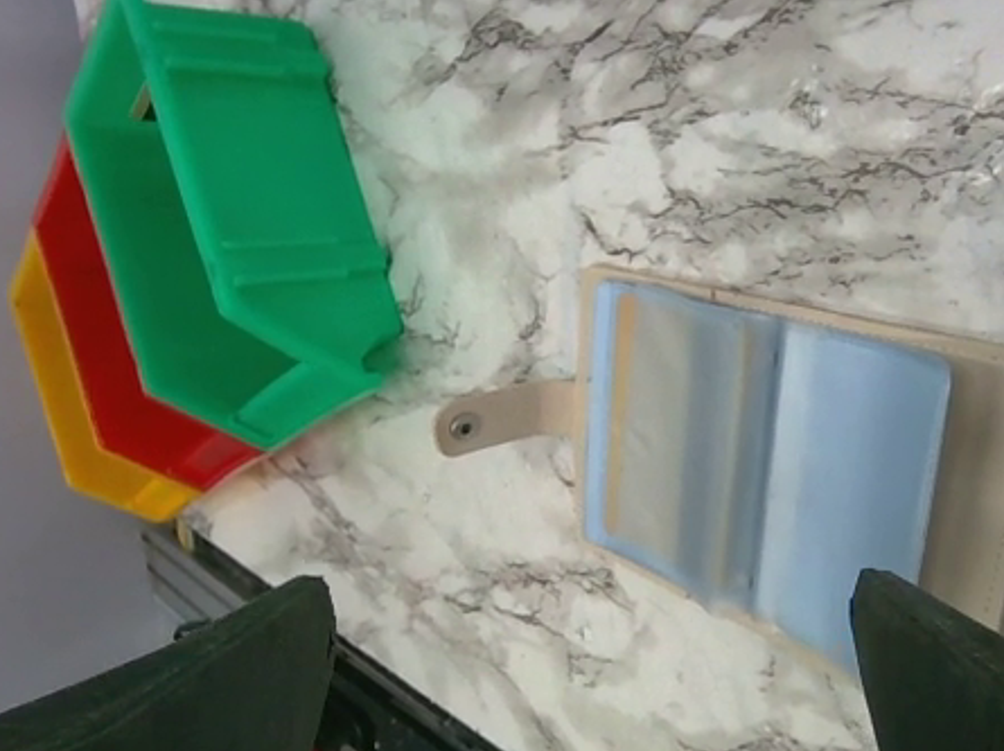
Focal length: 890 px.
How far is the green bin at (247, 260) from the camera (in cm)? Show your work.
True span ≈ 18.3 cm
Edge pixels: (171, 8), (298, 431)
Apparent span = √((298 − 171)² + (431 − 8)²) = 442 px
Distance = focal length × true span ÷ apparent span = 890 × 18.3 ÷ 442 = 36.8 cm
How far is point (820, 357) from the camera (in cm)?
23.9
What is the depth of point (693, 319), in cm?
26.3
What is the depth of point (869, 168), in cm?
22.3
